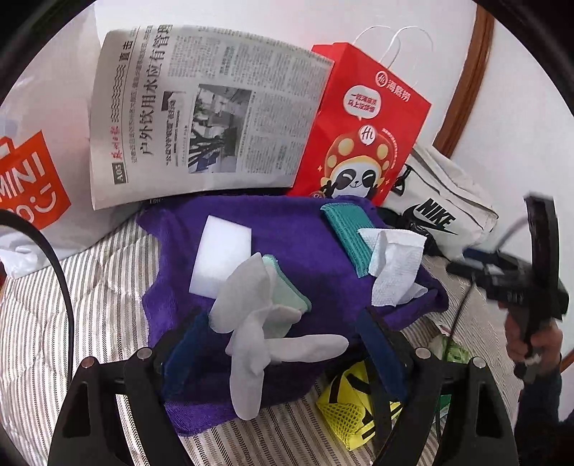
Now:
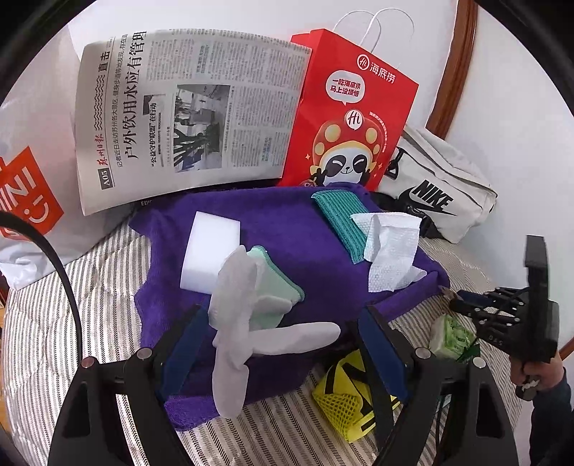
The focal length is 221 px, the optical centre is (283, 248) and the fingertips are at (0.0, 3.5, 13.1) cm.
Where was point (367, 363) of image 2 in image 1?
[369, 370]
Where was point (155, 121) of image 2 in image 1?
[173, 119]
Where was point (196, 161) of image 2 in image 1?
[211, 164]
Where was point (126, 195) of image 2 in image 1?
[139, 193]
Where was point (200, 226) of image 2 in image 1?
[211, 230]
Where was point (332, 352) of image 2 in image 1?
[338, 363]
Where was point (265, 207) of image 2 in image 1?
[275, 215]
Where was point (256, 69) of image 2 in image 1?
[278, 76]
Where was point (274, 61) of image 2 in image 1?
[297, 70]
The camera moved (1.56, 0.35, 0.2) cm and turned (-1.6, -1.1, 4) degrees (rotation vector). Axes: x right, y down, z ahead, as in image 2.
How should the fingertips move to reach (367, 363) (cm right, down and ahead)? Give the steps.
Same point in image 1: (369, 370)
Lens distortion: too large to triangulate
Depth by eye ≈ 14.2 cm
Right of the camera ≈ 6.4 cm
Down from the camera ≈ 8.7 cm
From the fingertips = (right, down, depth) − fingertips = (6.4, 8.7, 14.2) − (0.0, 3.5, 13.1) = (6.4, 5.2, 1.1) cm
If I closed now, would that point be between the fingertips? no
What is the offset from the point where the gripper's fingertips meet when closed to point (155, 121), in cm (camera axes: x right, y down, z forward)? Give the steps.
Same point in image 1: (173, 119)
Lens distortion: too large to triangulate
Depth by eye ≈ 17.6 cm
Right of the camera ≈ -13.5 cm
Down from the camera ≈ -13.5 cm
From the fingertips = (right, down, depth) − fingertips = (-13.5, -13.5, 17.6) − (0.0, 3.5, 13.1) = (-13.5, -17.0, 4.5) cm
If I closed now, would that point be between the fingertips? no
